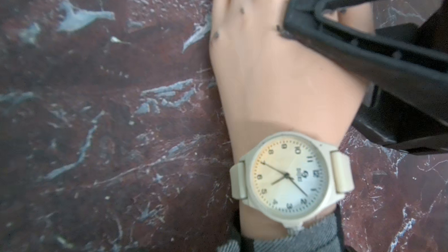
Is the watch small enough across to fit a 0.079 metres opening? Reply YES or NO.
YES
From the camera, how far is the watch in m?
About 0.078 metres from the camera.
